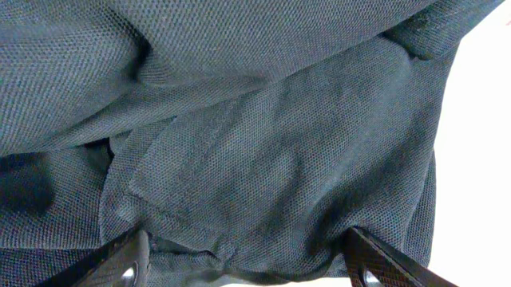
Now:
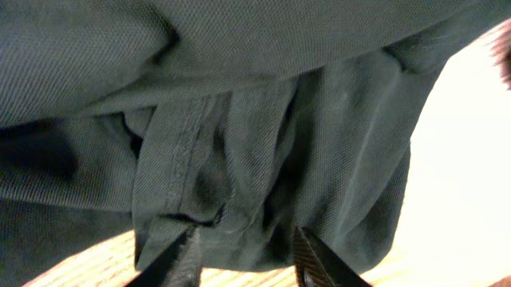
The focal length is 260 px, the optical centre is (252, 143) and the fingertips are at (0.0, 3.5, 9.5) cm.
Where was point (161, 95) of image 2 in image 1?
[145, 115]
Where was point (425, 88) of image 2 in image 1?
[440, 75]
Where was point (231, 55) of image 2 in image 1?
[209, 56]
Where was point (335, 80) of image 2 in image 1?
[333, 75]
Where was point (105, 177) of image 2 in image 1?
[87, 211]
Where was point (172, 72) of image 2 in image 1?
[154, 87]
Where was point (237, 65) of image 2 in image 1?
[219, 69]
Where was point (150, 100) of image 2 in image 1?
[134, 124]
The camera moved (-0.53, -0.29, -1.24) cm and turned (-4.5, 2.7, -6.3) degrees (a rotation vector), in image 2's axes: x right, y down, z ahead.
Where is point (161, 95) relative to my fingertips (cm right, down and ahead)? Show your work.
Match in image 1: (145, 115)
Lens distortion: small
With the camera's turn undone = (145, 115) rotated by (4.5, -2.7, 6.3) degrees = (134, 81)
Shift in x = 134 − 161 = -27 px
Pixels from centre = 134 − 252 = -118 px
Depth = (focal length × move right − pixels from centre × move ahead) / shift = (260 × (-0.53) − (-118) × (-1.24)) / (-27) = (-137.8 − 146.32) / (-27) = -284.12 / (-27) = 10.5 cm
Right of the camera = (x − centre x) × depth / focal length = (161 − 252) × 10.5 / 260 = -3.7 cm
Down from the camera = (y − centre y) × depth / focal length = (95 − 143) × 10.5 / 260 = -1.9 cm
Offset = (right, down, depth) − fingertips = (-3.7, -1.9, 10.5) − (0.0, 3.5, 9.5) = (-3.7, -5.4, 1.0) cm
Would the fingertips close on that exact spot? no
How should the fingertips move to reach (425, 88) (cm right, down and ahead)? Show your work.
Match in image 1: (440, 75)
Lens distortion: small
With the camera's turn undone = (440, 75) rotated by (4.5, -2.7, 6.3) degrees = (433, 76)
Shift in y = 76 − 88 = -12 px
Pixels from centre = 76 − 143 = -67 px
Depth = (focal length × move down − pixels from centre × move ahead) / shift = (260 × (-0.29) − (-67) × (-1.24)) / (-12) = (-75.4 − 83.08) / (-12) = -158.48 / (-12) = 13.2 cm
Right of the camera = (x − centre x) × depth / focal length = (425 − 252) × 13.2 / 260 = 8.8 cm
Down from the camera = (y − centre y) × depth / focal length = (88 − 143) × 13.2 / 260 = -2.8 cm
Offset = (right, down, depth) − fingertips = (8.8, -2.8, 13.2) − (0.0, 3.5, 9.5) = (8.8, -6.3, 3.7) cm
Would the fingertips close on that exact spot? no
